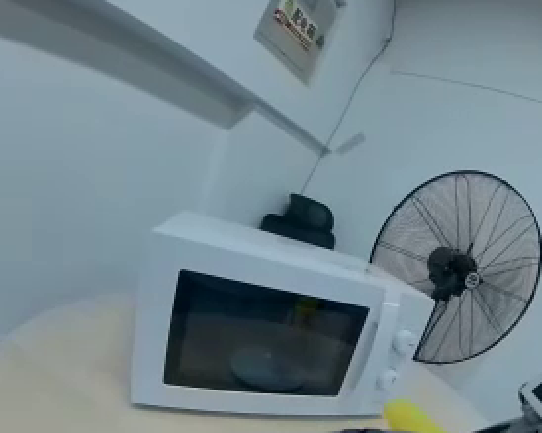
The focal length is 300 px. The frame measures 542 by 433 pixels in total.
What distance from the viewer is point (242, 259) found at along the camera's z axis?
0.38 meters

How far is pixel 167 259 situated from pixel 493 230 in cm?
112.1

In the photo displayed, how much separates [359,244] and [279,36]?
3.785ft

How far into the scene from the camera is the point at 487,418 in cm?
109.8

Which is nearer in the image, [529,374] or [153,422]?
[153,422]

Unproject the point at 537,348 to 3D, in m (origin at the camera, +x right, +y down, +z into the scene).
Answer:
(1.341, 0.631, 1.027)

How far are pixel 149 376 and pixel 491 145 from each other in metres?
1.78

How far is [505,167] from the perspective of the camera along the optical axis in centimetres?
130.2

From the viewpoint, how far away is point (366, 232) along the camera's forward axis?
1693 mm

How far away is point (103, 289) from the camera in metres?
1.17

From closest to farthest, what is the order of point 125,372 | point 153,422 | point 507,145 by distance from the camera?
point 153,422 < point 125,372 < point 507,145

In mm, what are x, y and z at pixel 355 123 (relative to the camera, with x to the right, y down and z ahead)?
(505, -604, 1867)

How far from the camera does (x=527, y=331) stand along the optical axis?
1078mm

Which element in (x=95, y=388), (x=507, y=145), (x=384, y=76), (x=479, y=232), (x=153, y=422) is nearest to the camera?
(x=153, y=422)

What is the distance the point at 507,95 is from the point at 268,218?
4.948 ft

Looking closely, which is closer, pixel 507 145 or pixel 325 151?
pixel 507 145

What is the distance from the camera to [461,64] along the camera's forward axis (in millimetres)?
1539

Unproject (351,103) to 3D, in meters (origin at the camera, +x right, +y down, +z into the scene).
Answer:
(0.484, -0.745, 1.903)

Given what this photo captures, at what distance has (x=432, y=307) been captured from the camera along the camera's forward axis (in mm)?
432

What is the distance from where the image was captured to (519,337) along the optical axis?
109.7cm

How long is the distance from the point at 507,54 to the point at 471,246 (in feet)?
4.35

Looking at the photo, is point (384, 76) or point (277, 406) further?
point (384, 76)

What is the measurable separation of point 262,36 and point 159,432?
54.69 inches
